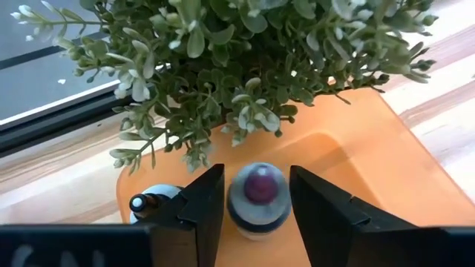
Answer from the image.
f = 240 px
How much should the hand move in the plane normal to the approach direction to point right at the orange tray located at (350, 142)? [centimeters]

right by 9.8, then down by 3.0

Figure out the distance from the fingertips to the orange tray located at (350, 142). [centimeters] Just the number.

15.8

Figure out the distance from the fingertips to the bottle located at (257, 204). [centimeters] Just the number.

1.3

